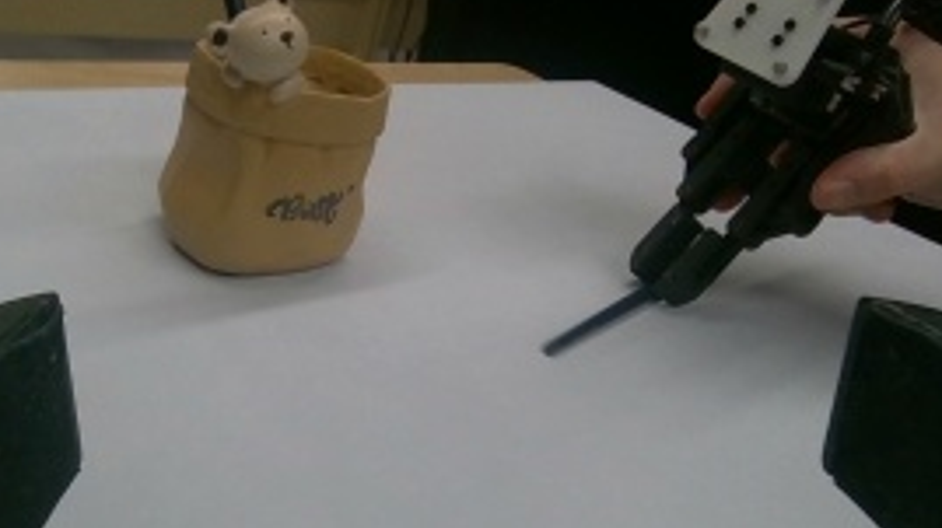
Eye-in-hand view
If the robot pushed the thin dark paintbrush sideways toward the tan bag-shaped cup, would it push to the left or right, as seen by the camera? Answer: left
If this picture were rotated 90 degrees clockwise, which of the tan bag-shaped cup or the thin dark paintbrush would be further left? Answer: the thin dark paintbrush
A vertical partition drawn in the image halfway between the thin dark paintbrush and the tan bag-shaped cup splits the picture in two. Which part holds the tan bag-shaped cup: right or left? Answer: left
